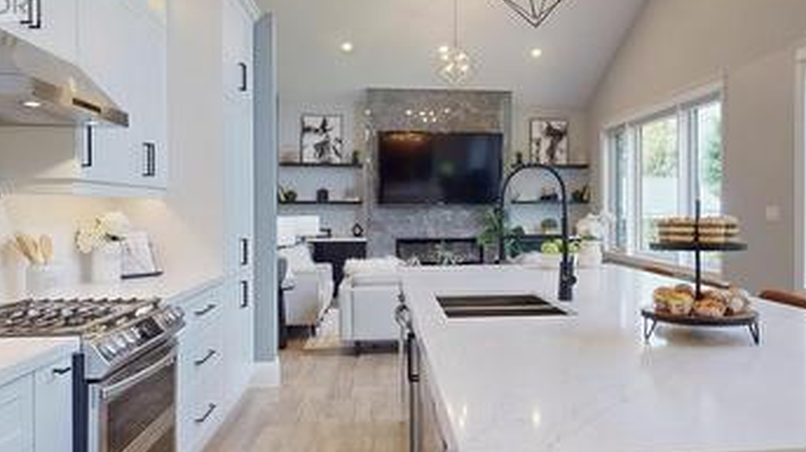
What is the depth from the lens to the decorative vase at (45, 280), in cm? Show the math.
Edges: (26, 280), (60, 280)
True size parallel to the image plane ≈ 15.0 cm
Size in the image = 60 - 26 = 34 px
Focal length ≈ 660 px
Depth = focal length * true size / size in the image = 660 * 15.0 / 34 = 291.2 cm
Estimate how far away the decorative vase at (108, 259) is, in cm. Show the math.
Edges: (106, 241), (106, 282)
True size parallel to the image plane ≈ 20.7 cm
Size in the image = 282 - 241 = 41 px
Depth = focal length * true size / size in the image = 660 * 20.7 / 41 = 333.2 cm
